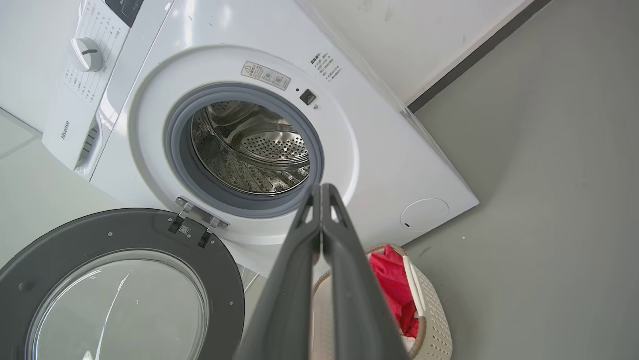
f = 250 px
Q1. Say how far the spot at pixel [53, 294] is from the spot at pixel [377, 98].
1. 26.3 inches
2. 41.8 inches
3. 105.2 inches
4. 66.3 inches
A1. 1. 26.3 inches

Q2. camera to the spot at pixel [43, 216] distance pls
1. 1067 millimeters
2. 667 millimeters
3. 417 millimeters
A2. 1. 1067 millimeters

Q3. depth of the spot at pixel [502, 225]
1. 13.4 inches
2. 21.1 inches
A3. 2. 21.1 inches

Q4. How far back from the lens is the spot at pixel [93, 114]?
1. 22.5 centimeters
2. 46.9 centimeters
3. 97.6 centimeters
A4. 2. 46.9 centimeters

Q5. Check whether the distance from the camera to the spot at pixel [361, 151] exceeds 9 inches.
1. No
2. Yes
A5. 2. Yes

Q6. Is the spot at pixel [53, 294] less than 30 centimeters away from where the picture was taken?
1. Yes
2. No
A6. 2. No

